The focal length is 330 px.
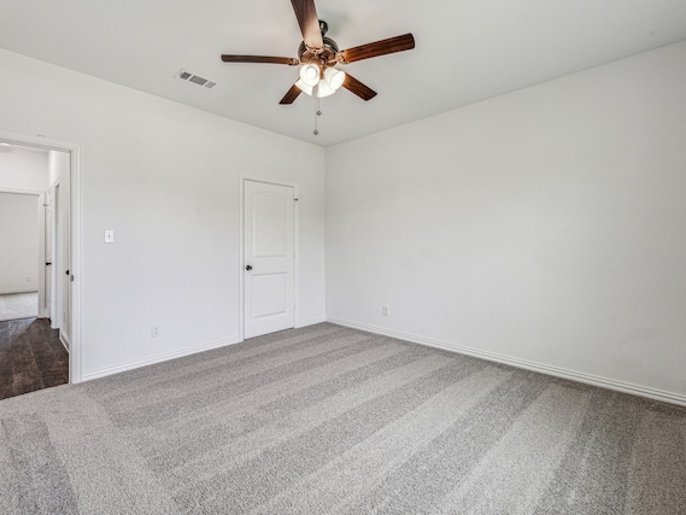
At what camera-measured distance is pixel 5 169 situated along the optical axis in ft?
15.5

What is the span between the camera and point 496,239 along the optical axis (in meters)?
3.40

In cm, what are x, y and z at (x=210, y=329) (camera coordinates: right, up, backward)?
(-152, -83, -375)

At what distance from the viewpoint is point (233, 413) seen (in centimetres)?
235

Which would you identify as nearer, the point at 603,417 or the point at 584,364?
the point at 603,417

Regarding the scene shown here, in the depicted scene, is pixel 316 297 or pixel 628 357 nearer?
pixel 628 357

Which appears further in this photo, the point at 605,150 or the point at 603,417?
the point at 605,150

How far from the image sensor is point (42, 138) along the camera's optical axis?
8.62 ft

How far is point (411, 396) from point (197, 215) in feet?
9.26

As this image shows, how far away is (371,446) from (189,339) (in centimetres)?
245

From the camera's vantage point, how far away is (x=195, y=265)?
142 inches

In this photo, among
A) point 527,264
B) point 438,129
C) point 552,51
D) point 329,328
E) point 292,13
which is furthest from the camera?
point 329,328

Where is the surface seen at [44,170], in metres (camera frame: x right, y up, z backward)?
(-4.72, 1.37, -5.08)

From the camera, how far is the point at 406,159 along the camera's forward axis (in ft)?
13.5

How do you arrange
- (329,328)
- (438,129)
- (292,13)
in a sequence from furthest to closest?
(329,328)
(438,129)
(292,13)

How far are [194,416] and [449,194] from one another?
320 centimetres

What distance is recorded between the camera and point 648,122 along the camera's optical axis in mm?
2621

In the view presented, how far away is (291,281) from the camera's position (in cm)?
468

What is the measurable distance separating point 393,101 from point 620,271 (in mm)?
2510

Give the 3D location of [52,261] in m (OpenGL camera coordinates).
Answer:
(-4.17, -0.05, -4.62)

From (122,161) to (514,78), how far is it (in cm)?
365

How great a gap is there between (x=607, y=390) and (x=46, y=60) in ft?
17.3

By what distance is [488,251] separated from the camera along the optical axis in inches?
136
